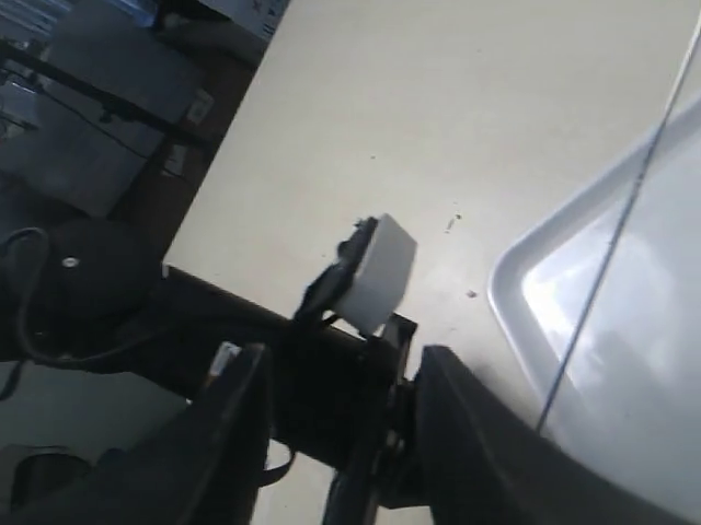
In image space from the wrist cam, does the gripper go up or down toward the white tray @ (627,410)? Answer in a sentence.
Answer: To point right at the white tray, the image-frame shift for the gripper is down.
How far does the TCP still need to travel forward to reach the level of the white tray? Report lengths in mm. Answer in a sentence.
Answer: To be level with the white tray, the gripper must still advance 113 millimeters.
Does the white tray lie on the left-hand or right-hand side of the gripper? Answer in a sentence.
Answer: The white tray is positioned to the gripper's right.
